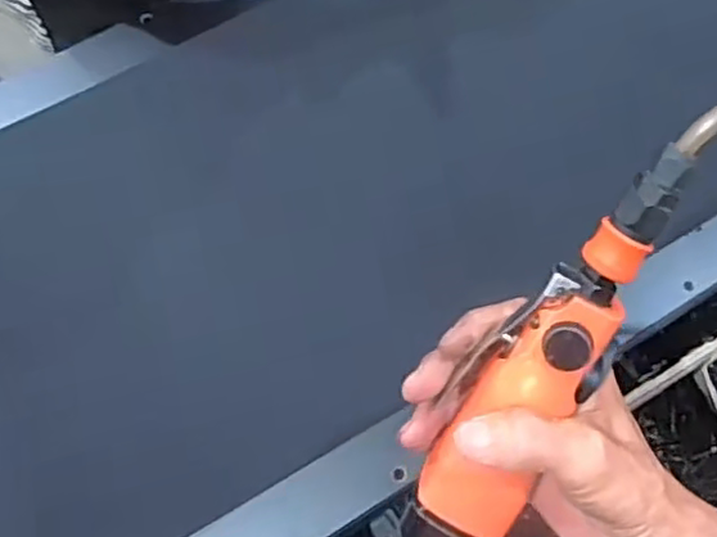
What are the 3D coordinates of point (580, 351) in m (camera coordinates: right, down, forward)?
(0.100, 0.036, 0.340)

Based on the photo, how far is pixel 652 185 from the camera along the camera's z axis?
0.317m

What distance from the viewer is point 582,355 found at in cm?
34.0

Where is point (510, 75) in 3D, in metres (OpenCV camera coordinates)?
(0.136, -0.171, 0.658)

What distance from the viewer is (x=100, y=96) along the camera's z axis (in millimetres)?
666

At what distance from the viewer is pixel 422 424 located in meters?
0.389

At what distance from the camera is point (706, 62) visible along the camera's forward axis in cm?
60.0

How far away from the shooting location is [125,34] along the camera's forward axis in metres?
0.743

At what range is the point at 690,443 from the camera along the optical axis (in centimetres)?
81.4

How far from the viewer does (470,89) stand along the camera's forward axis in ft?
2.172

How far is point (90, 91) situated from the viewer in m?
0.674

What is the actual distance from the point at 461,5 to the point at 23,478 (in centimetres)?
50.6

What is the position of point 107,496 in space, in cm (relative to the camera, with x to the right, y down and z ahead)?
(-16.9, 15.5, 58.6)

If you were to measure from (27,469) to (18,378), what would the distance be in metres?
0.065
